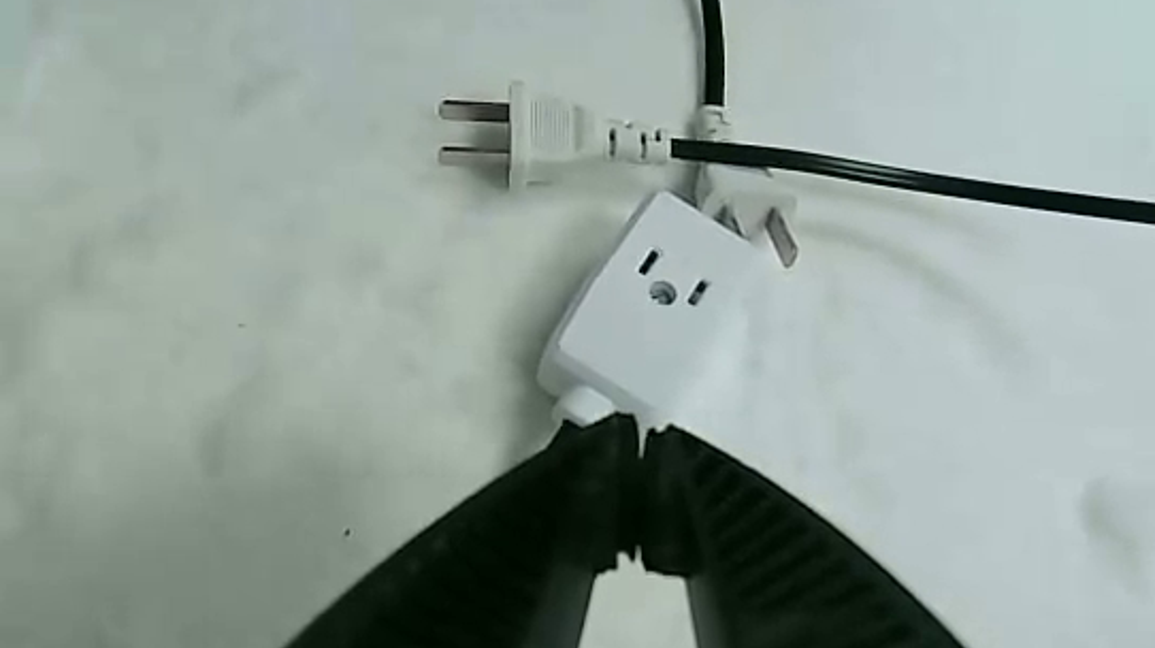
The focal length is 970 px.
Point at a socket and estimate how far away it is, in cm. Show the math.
Position in the image: (648, 305)
Edge pixels: (593, 276), (707, 354)
Apparent span = √((707 - 593)² + (354 - 276)²) = 138 px
Actual span ≈ 3.1 cm
Depth = focal length × actual span / apparent span = 970 × 3.1 / 138 = 21.8 cm
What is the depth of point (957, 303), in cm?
26.2
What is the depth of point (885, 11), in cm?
31.5
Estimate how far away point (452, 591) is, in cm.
10.0
